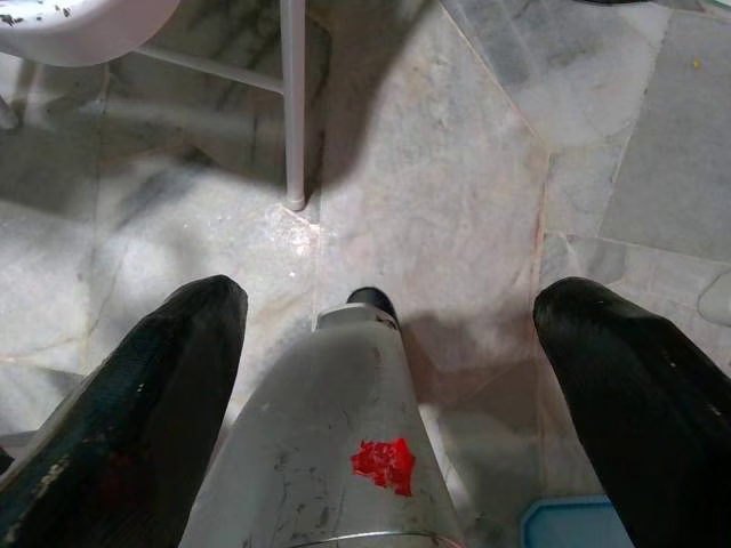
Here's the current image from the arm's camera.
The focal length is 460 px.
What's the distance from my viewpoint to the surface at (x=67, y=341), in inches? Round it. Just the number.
24
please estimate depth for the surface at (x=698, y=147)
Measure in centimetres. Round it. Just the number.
60
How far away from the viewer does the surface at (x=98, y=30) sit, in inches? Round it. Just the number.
8
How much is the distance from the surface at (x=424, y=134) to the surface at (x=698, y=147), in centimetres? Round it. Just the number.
36
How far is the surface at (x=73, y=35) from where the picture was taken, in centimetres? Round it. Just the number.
21
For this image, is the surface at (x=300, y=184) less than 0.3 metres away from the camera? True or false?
false
